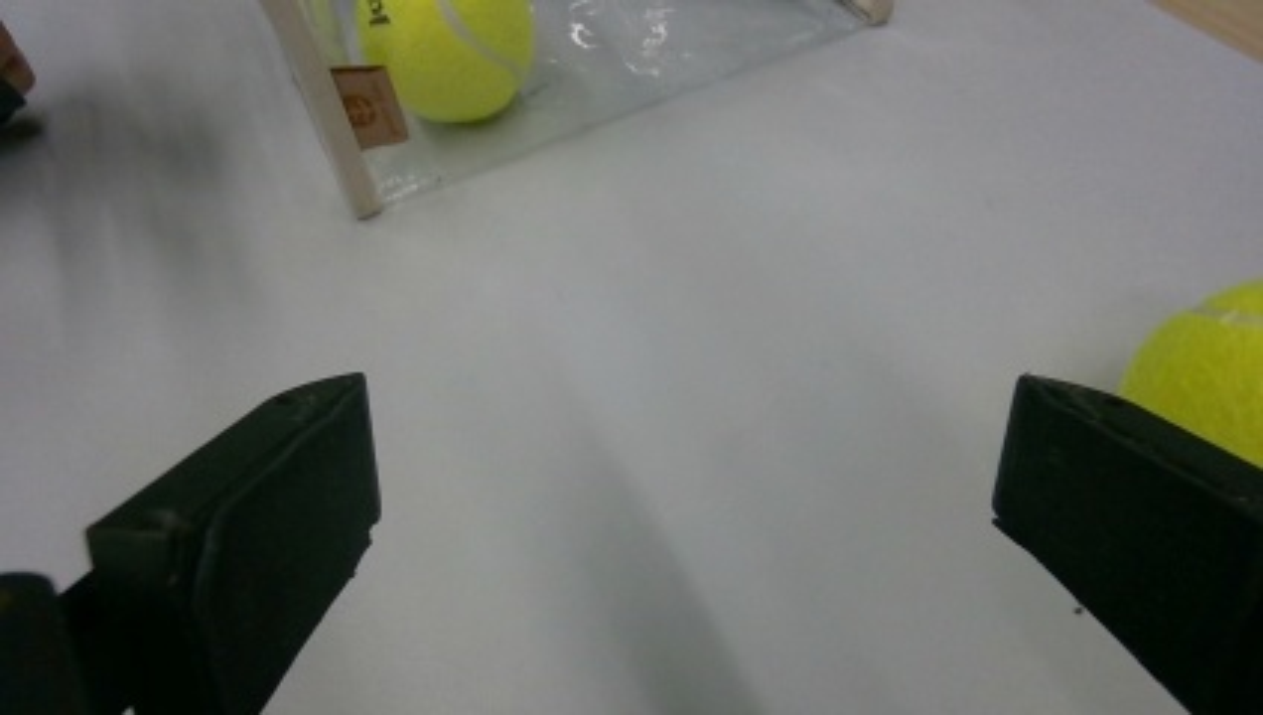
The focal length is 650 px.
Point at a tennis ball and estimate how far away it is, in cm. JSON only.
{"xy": [454, 46], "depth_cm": 23.1}
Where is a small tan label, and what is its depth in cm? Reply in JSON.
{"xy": [364, 87], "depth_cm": 21.1}
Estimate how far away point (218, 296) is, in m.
0.235
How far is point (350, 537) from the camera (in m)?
0.077
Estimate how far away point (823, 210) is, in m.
0.237
